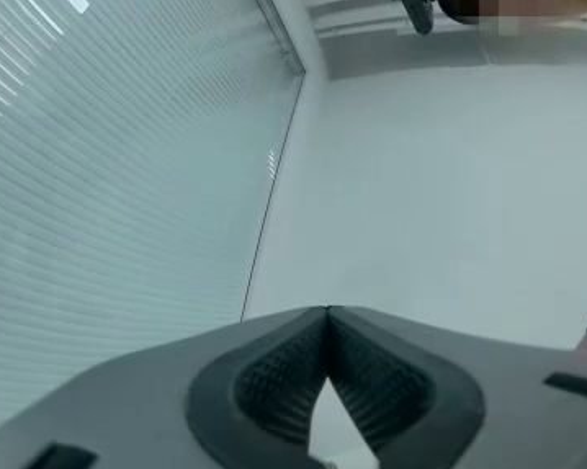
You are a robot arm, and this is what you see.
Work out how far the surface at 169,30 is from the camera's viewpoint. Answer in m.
0.477
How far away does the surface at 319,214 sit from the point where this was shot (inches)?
47.2
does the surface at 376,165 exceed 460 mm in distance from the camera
Yes.
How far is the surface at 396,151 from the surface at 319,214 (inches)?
20.1
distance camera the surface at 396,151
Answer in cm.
112.0
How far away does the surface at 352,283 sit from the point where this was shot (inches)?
41.5
